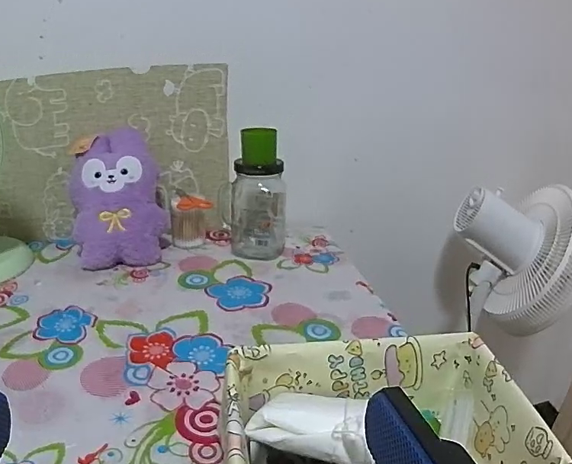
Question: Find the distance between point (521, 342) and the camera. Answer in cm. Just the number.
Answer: 111.9

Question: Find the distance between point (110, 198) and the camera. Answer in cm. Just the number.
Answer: 63.8

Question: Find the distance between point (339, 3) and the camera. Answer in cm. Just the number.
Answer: 73.9

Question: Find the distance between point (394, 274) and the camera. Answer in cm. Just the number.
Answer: 94.4

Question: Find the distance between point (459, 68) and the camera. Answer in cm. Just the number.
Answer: 82.9

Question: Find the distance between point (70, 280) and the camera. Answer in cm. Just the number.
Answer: 60.4

